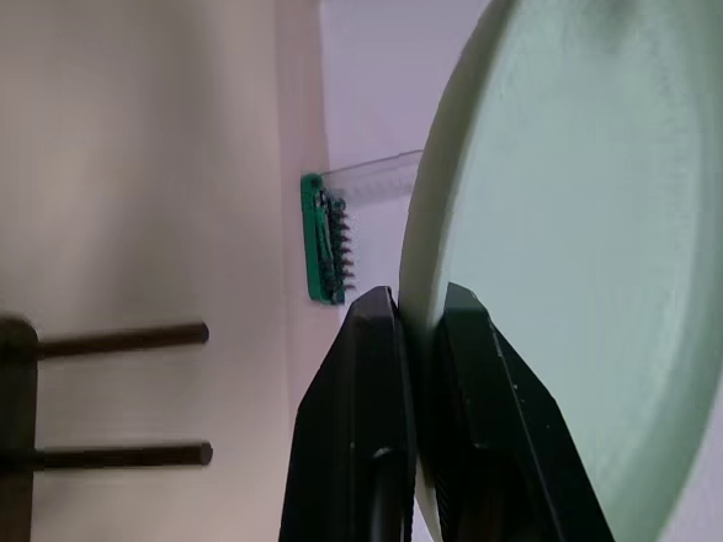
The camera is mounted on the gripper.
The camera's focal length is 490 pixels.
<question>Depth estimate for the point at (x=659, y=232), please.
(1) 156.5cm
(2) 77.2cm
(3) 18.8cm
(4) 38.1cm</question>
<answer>3</answer>
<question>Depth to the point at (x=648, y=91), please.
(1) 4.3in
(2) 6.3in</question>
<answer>2</answer>
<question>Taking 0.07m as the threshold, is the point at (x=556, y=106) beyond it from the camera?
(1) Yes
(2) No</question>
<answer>1</answer>
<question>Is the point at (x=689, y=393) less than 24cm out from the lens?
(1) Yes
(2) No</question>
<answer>1</answer>
